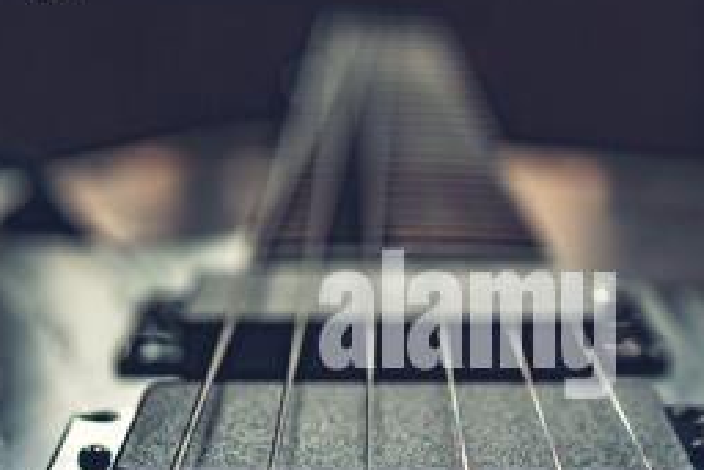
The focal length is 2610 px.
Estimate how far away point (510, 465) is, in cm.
32.0
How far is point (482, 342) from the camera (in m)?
0.375
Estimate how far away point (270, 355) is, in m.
0.379
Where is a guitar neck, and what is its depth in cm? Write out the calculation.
Position in the image: (411, 152)
Edges: (369, 23), (444, 254)
Size in pixels = √((444 − 369)² + (254 − 23)²) = 243 px
Physical size ≈ 4.9 cm
Distance = focal length × physical size ÷ size in pixels = 2610 × 4.9 ÷ 243 = 52.6 cm
